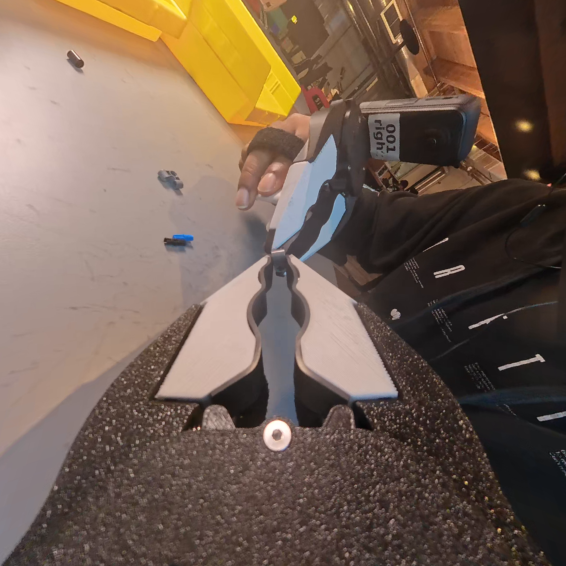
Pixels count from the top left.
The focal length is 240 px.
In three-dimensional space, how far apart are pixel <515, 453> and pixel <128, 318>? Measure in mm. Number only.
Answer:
287
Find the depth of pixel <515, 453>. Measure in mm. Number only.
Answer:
181
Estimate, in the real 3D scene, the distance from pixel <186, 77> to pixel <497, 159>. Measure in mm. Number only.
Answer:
6470
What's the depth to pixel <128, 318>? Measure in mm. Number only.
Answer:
136
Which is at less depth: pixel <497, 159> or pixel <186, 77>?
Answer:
pixel <186, 77>
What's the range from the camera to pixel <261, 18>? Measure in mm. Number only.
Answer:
2374
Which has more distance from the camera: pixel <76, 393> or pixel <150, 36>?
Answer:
pixel <150, 36>
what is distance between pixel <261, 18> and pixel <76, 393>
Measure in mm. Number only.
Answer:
3495
